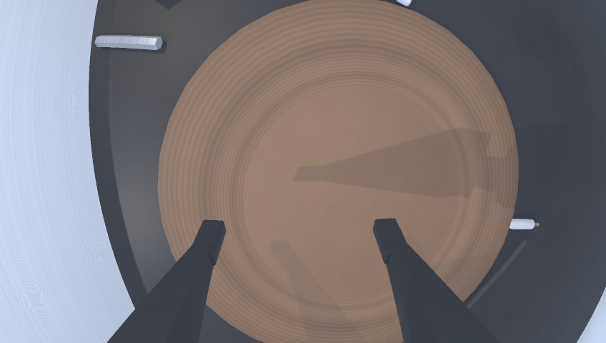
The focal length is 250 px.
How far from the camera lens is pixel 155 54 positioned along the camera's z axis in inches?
5.49

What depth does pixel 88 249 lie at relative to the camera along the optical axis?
0.38 meters

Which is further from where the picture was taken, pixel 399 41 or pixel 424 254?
pixel 424 254

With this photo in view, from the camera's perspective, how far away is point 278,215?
0.15 m

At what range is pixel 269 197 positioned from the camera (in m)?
0.15

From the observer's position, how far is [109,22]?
0.434 ft

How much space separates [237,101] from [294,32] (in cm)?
5.2

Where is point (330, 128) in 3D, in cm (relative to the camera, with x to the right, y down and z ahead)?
(1.6, -2.5, 14.6)

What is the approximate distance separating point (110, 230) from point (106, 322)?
0.46 m

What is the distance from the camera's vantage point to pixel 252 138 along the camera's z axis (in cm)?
14.5

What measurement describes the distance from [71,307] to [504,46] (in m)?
0.74

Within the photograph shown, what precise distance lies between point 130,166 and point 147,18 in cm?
11.2

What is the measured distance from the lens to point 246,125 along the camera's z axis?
142mm

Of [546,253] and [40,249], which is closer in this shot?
[546,253]

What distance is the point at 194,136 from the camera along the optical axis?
0.449ft

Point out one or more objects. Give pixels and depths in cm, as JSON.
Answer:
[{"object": "plate", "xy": [336, 162], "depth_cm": 14.9}, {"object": "plug", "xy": [523, 224], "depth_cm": 15.4}]

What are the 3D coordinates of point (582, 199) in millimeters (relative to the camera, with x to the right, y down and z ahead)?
(345, 34, 162)

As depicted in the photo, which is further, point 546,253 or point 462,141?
point 546,253
